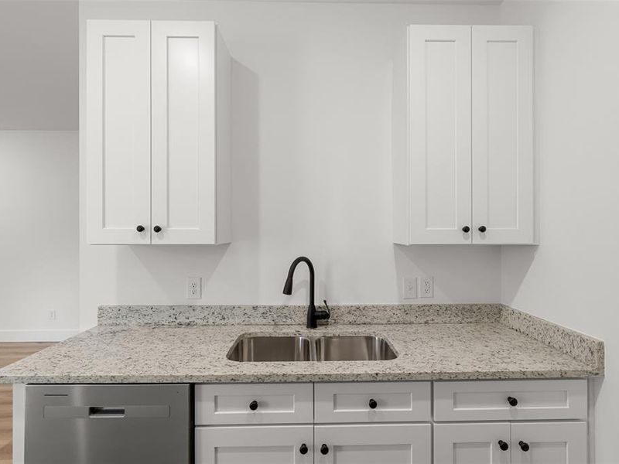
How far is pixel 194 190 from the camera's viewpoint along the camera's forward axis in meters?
1.82

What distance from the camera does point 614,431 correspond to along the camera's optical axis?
1385 millimetres

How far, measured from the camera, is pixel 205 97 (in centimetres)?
181

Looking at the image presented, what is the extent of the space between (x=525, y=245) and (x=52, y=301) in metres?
5.46

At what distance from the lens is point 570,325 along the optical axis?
1606 millimetres

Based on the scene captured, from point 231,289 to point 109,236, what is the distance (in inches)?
24.8

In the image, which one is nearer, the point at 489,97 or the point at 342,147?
the point at 489,97

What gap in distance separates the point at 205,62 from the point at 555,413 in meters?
1.90

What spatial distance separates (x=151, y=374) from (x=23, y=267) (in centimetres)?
494

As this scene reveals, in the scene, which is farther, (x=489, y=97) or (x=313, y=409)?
(x=489, y=97)

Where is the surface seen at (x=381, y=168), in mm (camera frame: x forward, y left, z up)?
(2165, -370, 325)

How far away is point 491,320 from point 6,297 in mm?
5629

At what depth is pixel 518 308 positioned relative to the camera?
6.58 ft

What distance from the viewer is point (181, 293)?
2.15 metres

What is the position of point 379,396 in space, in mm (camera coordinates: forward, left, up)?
(1462, -242, -566)

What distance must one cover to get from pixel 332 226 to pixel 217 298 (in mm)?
686

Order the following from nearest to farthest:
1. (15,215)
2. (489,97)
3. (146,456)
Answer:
(146,456)
(489,97)
(15,215)

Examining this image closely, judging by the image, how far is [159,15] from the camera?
215cm

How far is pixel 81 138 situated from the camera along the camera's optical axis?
2147 millimetres

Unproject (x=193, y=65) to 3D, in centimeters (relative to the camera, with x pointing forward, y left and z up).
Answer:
(181, 49, 71)

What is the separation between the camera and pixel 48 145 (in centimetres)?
532

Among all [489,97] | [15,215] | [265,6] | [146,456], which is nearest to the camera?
[146,456]

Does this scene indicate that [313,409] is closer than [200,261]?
Yes
